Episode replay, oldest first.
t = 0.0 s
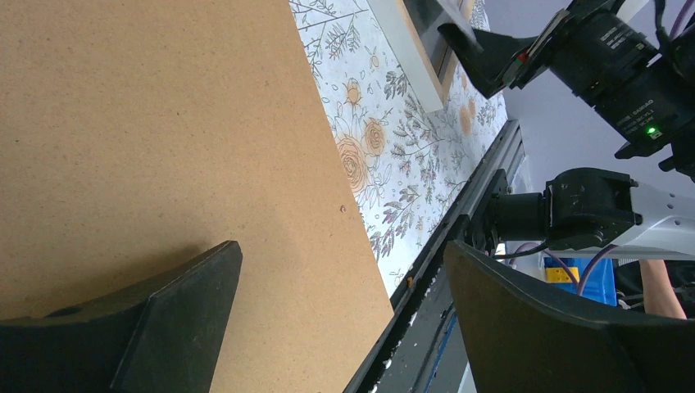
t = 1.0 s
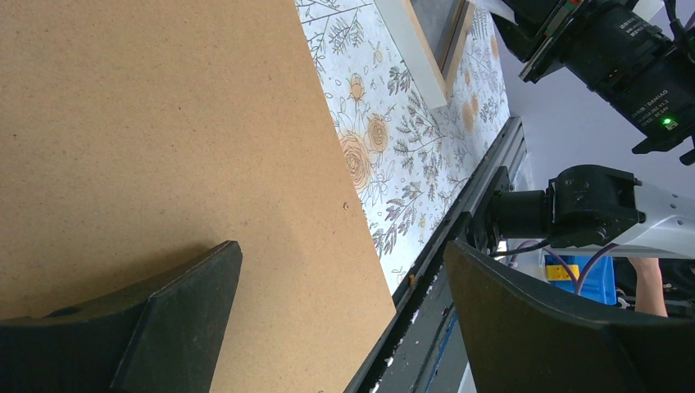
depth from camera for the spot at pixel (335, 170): ~22.2 centimetres.
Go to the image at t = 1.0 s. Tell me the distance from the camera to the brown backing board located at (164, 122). ~14.0 centimetres.
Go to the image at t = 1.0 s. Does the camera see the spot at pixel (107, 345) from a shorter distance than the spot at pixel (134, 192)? Yes.
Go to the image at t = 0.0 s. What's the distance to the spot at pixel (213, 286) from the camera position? ~11.6 centimetres.
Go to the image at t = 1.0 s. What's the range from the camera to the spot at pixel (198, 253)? ~14.8 centimetres.
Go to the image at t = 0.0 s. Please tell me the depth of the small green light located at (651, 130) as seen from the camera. ~26.9 centimetres.
